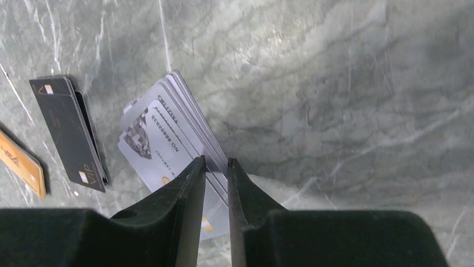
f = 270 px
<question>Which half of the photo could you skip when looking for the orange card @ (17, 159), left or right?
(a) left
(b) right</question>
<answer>b</answer>
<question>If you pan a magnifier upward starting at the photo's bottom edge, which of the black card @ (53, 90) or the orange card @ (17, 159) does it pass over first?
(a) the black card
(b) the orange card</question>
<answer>b</answer>
